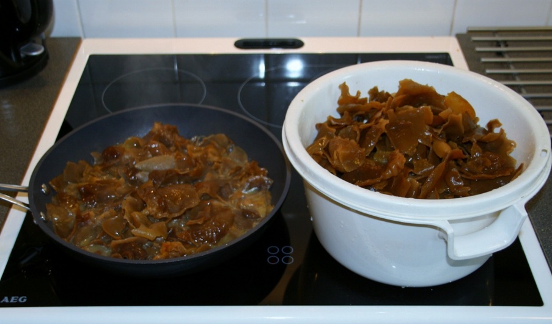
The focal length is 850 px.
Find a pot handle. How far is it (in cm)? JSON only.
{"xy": [486, 235], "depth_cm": 76.8}
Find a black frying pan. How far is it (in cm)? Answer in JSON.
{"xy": [140, 126], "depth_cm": 101.0}
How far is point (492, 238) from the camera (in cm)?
76.6
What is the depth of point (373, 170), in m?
0.815
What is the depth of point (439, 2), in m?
1.153
